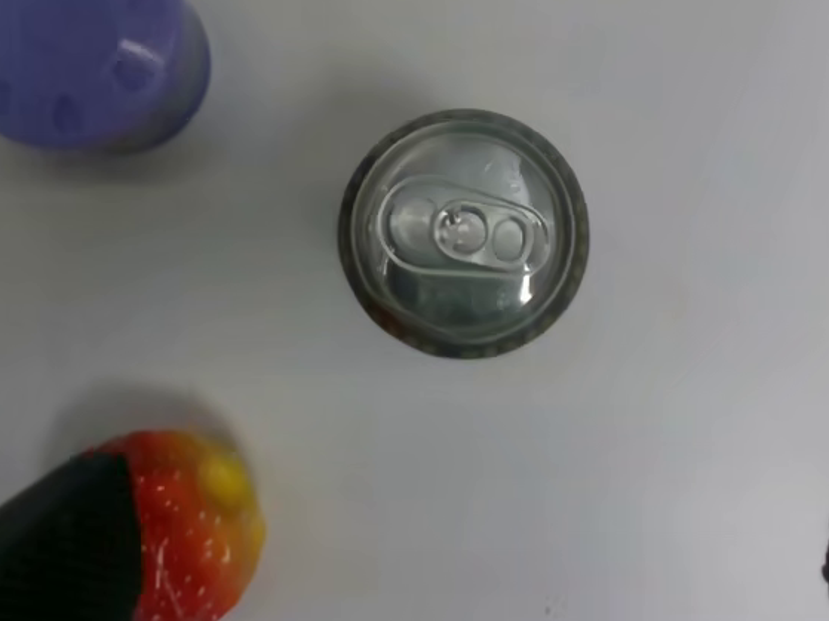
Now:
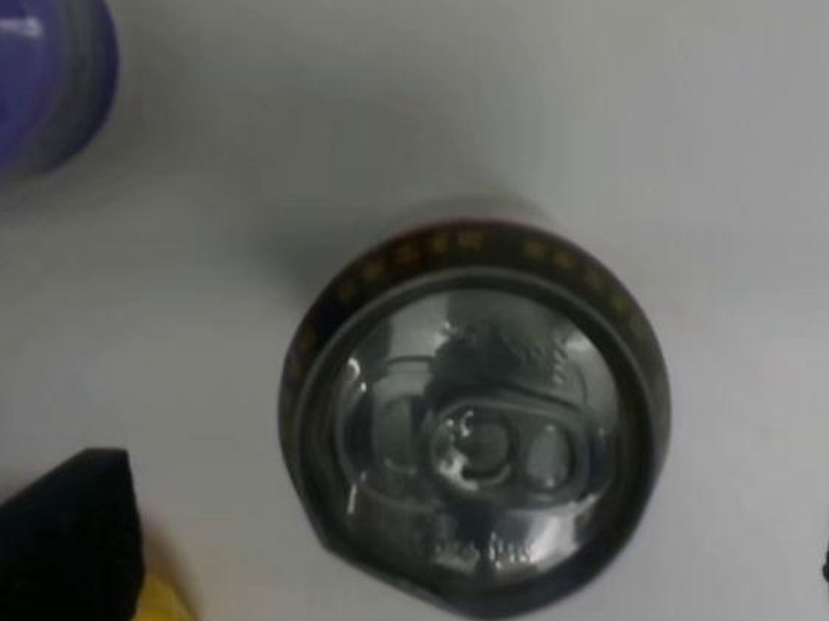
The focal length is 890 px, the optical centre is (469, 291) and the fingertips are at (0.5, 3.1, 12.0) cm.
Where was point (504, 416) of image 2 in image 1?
[480, 211]
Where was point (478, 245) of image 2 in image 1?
[464, 115]
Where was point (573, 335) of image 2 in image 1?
[524, 166]
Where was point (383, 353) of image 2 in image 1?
[407, 175]
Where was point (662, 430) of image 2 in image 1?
[582, 235]
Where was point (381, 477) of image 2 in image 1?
[404, 251]
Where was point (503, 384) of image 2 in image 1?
[479, 192]
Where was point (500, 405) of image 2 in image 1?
[477, 204]
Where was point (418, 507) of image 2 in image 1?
[426, 274]
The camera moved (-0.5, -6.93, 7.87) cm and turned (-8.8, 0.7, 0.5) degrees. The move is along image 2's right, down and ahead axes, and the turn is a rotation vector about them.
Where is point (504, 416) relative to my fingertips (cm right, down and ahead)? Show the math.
Match in image 1: (480, 211)
Lens distortion: small
Corrected for the turn = (480, 211) rotated by (8.8, -0.7, -0.5) degrees = (468, 70)
Parallax in y = 70 − 416 = -346 px
Pixels from centre = 70 − 291 = -221 px
Depth = (focal length × move down − pixels from centre × move ahead) / parallax = (890 × (-6.93) − (-221) × 7.87) / (-346) = (-6167.7 − (-1739.27)) / (-346) = -4428.43 / (-346) = 12.8 cm
Right of the camera = (x − centre x) × depth / focal length = (504 − 469) × 12.8 / 890 = 0.5 cm
Down from the camera = (y − centre y) × depth / focal length = (416 − 291) × 12.8 / 890 = 1.8 cm
Offset = (right, down, depth) − fingertips = (0.5, 1.8, 12.8) − (0.5, 3.1, 12.0) = (0.0, -1.3, 0.8) cm
Between the fingers? maybe
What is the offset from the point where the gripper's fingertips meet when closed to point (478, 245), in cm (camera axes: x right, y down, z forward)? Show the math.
Match in image 1: (464, 115)
Lens distortion: small
Corrected for the turn = (464, 115) rotated by (8.8, -0.7, -0.5) degrees = (450, -33)
Parallax in y = -33 − 245 = -278 px
Pixels from centre = -33 − 291 = -324 px
Depth = (focal length × move down − pixels from centre × move ahead) / parallax = (890 × (-6.93) − (-324) × 7.87) / (-278) = (-6167.7 − (-2549.88)) / (-278) = -3617.82 / (-278) = 13.0 cm
Right of the camera = (x − centre x) × depth / focal length = (478 − 469) × 13.0 / 890 = 0.1 cm
Down from the camera = (y − centre y) × depth / focal length = (245 − 291) × 13.0 / 890 = -0.7 cm
Offset = (right, down, depth) − fingertips = (0.1, -0.7, 13.0) − (0.5, 3.1, 12.0) = (-0.4, -3.8, 1.0) cm
Between the fingers? no
